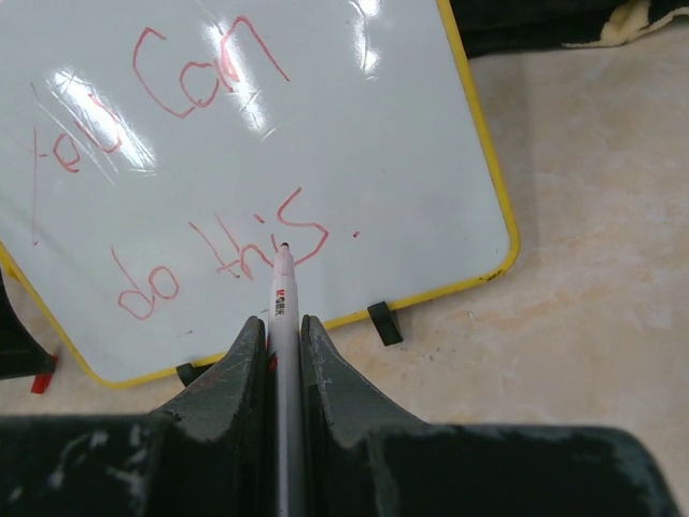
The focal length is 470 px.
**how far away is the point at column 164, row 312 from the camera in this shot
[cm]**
33.9

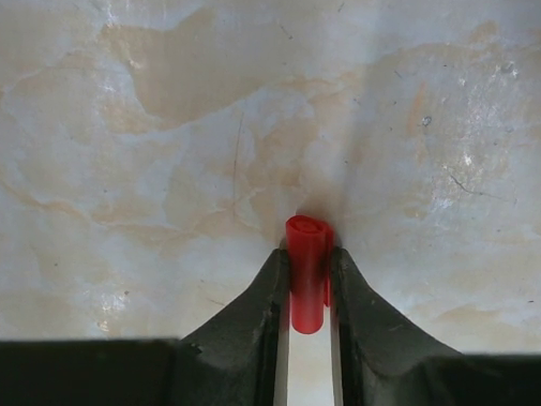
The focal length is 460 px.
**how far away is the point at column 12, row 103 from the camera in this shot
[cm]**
13.5

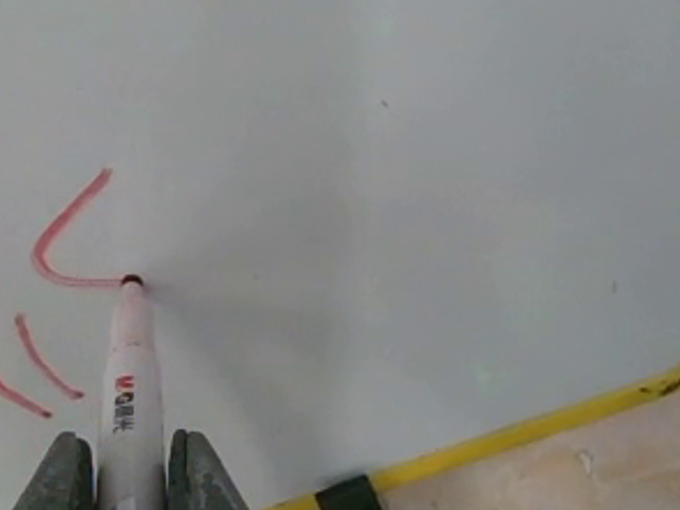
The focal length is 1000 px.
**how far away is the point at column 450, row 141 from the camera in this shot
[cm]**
19.4

